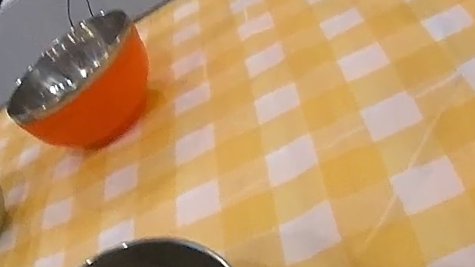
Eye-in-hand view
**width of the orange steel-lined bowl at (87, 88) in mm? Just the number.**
107

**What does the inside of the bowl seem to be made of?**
It looks like shiny metal, probably stainless steel.

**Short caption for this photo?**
Orange bowl on a yellow checked tablecloth

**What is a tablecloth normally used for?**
Covering and protecting a table

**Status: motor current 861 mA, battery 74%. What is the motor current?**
The motor current is 861 mA.

